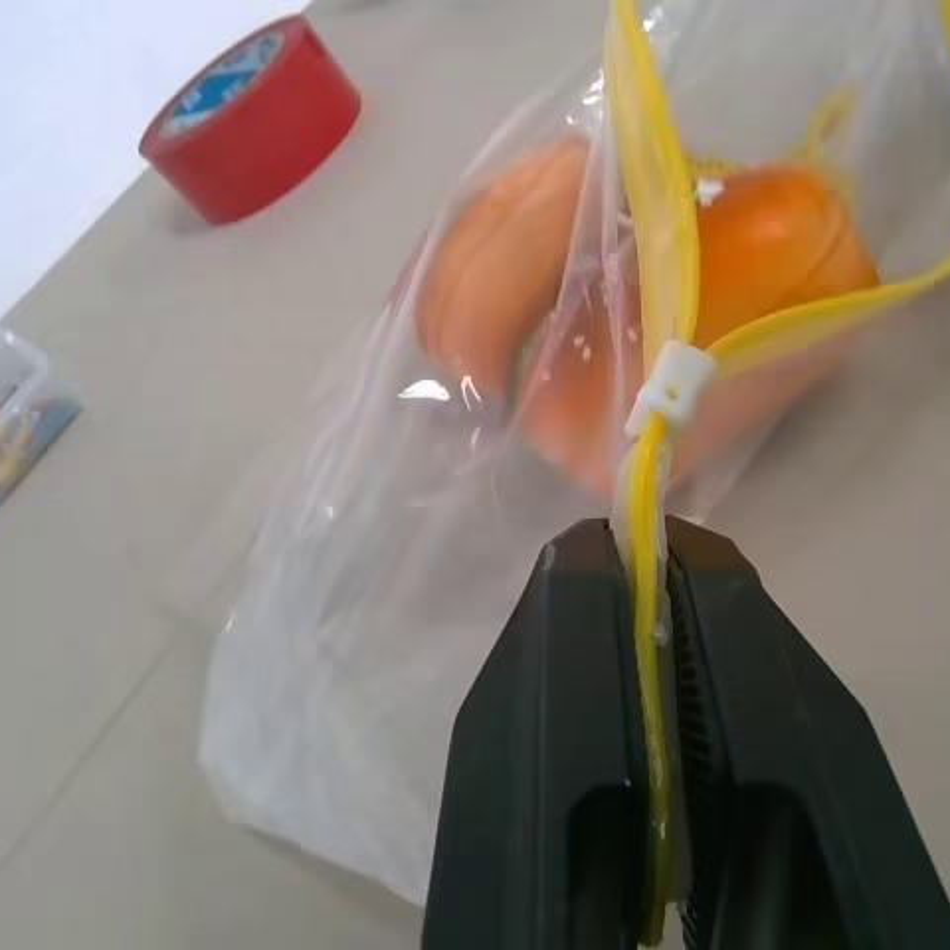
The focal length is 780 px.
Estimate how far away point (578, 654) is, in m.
0.067
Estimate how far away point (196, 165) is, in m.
0.369
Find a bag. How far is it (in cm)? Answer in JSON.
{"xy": [762, 177], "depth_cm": 14.0}
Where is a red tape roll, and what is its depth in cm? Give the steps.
Pixel: (270, 107)
Endpoints: (179, 190), (330, 55)
Size in the image = √((330 - 179)² + (190 - 55)²) = 203 px
True size ≈ 10.1 cm
Depth = focal length · true size / size in the image = 780 · 10.1 / 203 = 38.8 cm
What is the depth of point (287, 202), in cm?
38.4
